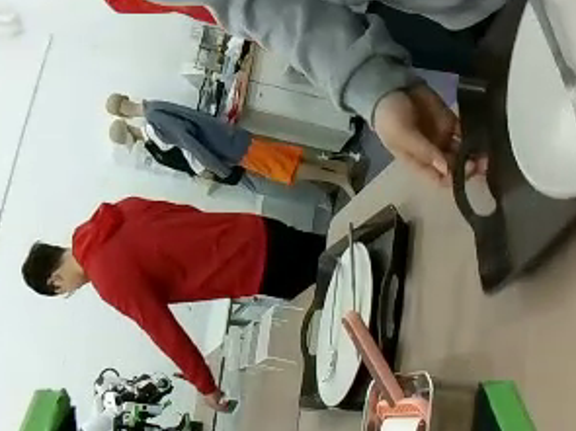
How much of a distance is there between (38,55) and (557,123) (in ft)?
17.71

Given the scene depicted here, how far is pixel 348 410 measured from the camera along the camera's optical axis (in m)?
1.00

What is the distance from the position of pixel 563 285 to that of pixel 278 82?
4.21m

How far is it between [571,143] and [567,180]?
3.8 cm

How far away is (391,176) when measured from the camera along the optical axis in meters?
1.06

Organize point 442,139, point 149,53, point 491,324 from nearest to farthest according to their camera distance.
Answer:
point 491,324 < point 442,139 < point 149,53

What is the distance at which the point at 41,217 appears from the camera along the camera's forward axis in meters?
5.04

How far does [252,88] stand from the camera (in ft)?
14.88

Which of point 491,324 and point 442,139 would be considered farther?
point 442,139

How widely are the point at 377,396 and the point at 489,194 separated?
0.846 feet

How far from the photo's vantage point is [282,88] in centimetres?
467.1

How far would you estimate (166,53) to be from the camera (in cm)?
567.6

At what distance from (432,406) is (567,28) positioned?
14.34 inches

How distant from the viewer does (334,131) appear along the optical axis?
4.84m

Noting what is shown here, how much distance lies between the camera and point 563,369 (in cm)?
52.4

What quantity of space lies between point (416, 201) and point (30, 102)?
489.4 cm

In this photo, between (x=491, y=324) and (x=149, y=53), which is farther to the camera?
(x=149, y=53)

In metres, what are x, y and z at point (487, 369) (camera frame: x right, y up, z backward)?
(0.190, -0.147, -0.648)

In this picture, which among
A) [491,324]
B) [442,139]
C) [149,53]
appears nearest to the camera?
[491,324]

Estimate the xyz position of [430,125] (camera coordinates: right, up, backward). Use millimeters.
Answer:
(167, 105, -817)

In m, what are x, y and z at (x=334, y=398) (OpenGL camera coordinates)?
(0.069, -0.271, -1.025)

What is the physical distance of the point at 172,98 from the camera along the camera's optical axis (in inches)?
219.56
